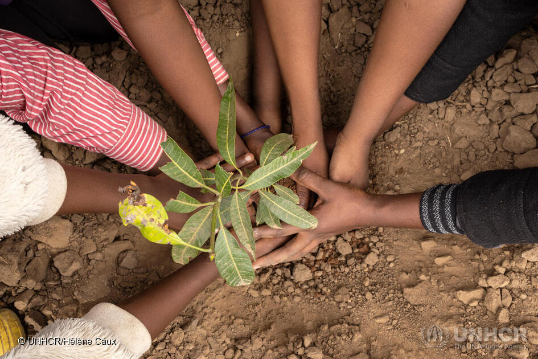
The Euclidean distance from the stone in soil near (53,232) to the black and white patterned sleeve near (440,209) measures 0.630m.
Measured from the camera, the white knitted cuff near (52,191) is 0.766m away.
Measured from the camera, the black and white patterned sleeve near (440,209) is 0.837m away.
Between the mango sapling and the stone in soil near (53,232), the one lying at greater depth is the stone in soil.
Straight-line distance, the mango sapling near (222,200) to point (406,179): 0.393m.
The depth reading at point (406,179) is 1.003m.
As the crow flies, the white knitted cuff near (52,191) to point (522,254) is 0.707m.
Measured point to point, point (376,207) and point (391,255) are 0.122m apart.
